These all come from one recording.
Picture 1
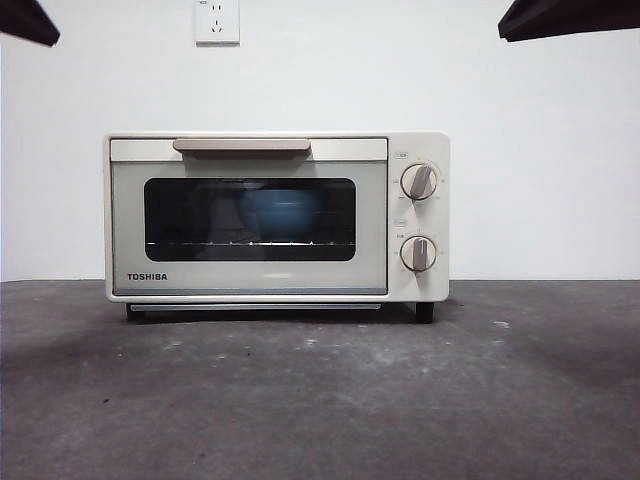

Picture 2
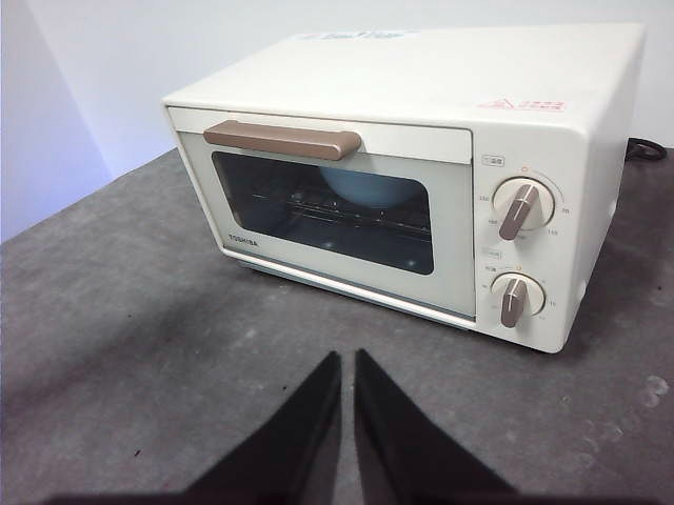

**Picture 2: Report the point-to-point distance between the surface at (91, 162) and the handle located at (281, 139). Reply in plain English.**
Straight-line distance, the surface at (91, 162) to the handle located at (281, 139): 85.4 cm.

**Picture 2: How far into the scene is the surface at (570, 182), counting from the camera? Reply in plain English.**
The camera is separated from the surface at (570, 182) by 26.9 cm.

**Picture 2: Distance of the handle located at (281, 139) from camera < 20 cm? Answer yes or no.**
no

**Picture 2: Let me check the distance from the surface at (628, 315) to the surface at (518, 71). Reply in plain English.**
The segment joining the surface at (628, 315) and the surface at (518, 71) has a length of 22.6 cm.

